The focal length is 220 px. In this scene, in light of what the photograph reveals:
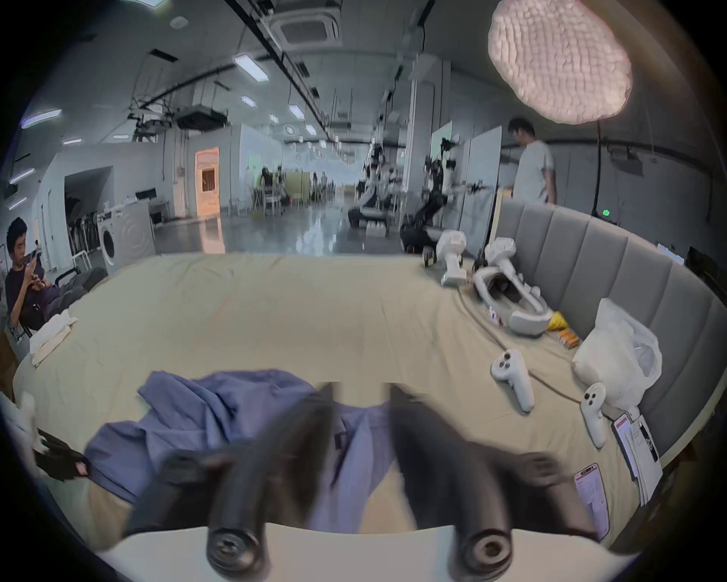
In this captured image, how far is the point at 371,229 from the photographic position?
3.337 metres

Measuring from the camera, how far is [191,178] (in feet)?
15.780

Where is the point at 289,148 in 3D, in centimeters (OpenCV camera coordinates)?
(-241.0, -464.9, 576.0)

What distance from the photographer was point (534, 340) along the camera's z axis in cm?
43.6

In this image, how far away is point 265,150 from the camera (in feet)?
18.354

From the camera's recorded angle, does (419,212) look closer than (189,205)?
Yes

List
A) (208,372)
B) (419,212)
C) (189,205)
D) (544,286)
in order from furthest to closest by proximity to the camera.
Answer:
1. (189,205)
2. (419,212)
3. (544,286)
4. (208,372)

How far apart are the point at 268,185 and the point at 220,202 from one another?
69.46 inches

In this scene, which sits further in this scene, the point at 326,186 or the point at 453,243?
the point at 326,186

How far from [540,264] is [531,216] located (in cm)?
19.9

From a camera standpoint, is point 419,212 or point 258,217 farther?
point 258,217

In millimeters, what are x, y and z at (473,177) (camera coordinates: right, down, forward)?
(1541, -1604, 2509)

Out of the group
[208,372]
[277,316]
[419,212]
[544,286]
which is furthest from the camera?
[419,212]

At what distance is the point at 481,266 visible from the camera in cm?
80.4

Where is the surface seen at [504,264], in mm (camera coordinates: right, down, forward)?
(547, -105, 715)

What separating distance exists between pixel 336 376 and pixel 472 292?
53.9 cm

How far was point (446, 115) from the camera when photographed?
4251 mm

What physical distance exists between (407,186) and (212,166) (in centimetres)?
608.1

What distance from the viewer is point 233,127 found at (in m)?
4.512

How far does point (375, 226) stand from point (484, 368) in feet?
10.467

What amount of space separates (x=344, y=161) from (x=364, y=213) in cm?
363.7

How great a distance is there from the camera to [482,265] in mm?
804

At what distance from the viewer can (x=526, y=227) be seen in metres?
0.675
